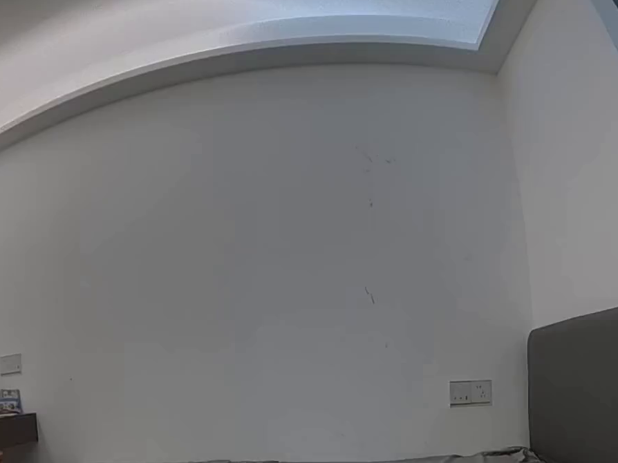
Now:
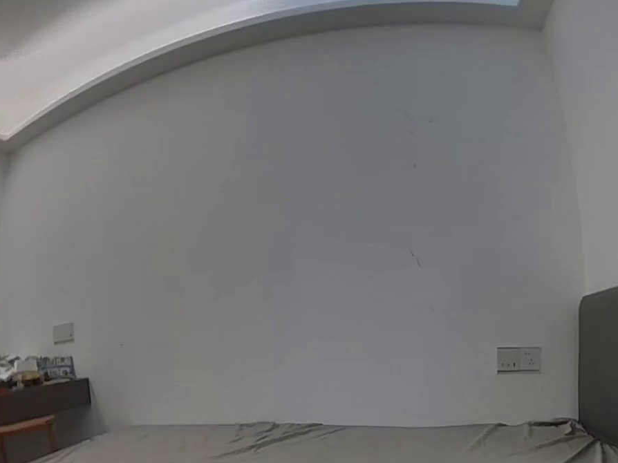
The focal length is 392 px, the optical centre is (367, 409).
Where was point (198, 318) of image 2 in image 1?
[151, 354]
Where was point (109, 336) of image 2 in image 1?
[58, 369]
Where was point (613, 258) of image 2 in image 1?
[561, 292]
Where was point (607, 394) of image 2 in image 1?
[559, 422]
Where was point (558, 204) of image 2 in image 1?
[506, 242]
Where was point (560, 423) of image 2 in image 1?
[512, 451]
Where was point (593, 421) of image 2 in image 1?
[545, 448]
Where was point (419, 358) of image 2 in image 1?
[374, 394]
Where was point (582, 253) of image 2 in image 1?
[529, 288]
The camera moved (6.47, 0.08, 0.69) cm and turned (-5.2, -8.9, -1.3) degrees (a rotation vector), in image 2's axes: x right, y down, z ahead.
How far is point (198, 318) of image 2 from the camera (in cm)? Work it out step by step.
Match in image 1: (151, 354)
Lens distortion: too large to triangulate
Depth ≈ 154.3 cm
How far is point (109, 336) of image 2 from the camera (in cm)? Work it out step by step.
Match in image 1: (58, 369)
Lens distortion: too large to triangulate
Depth ≈ 160.1 cm
